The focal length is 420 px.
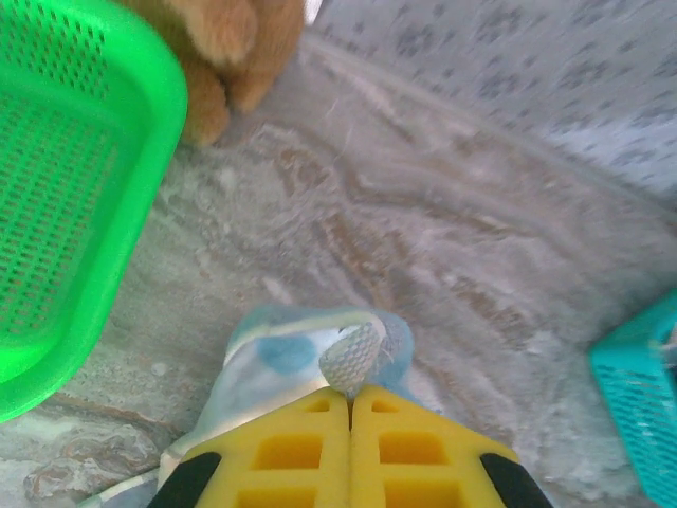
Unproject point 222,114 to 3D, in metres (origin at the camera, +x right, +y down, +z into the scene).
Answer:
(-0.103, -0.119, 0.353)

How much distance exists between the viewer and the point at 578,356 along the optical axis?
1.629ft

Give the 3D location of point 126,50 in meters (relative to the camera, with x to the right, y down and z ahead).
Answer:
(-0.143, -0.135, 0.271)

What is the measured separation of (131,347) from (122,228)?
121 millimetres

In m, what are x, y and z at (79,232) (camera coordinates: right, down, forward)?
(-0.203, -0.017, 0.317)

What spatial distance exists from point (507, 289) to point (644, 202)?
1.010ft

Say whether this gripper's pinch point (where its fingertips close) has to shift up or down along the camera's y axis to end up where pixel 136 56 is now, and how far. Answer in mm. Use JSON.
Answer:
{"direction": "up", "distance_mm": 166}

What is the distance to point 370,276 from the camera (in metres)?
0.411

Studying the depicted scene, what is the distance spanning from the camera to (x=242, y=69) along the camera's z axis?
347 millimetres

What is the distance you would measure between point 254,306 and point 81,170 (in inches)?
6.88

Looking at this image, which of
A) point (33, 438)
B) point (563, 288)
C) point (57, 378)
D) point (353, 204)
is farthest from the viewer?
point (563, 288)

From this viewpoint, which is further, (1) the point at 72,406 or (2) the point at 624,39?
(2) the point at 624,39

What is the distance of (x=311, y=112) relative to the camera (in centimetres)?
42.0

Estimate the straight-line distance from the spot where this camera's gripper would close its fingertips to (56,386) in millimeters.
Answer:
205

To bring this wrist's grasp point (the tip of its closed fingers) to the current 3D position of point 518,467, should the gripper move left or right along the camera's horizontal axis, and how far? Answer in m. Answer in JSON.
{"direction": "right", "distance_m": 0.024}

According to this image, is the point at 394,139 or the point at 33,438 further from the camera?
the point at 394,139

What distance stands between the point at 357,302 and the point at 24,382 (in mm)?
259

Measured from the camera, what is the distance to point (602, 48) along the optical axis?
405 mm

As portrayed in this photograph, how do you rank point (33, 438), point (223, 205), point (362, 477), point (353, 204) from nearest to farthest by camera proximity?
point (362, 477) → point (33, 438) → point (223, 205) → point (353, 204)

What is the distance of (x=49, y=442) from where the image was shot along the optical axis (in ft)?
0.955

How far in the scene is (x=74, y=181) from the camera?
0.322 meters

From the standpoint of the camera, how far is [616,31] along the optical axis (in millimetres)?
385

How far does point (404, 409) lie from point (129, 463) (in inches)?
12.32

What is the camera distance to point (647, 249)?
585 millimetres

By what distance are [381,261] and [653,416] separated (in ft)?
1.070

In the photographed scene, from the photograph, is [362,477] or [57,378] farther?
[57,378]

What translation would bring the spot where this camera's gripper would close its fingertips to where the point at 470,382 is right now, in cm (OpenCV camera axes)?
(13.1, 9.9, 34.0)
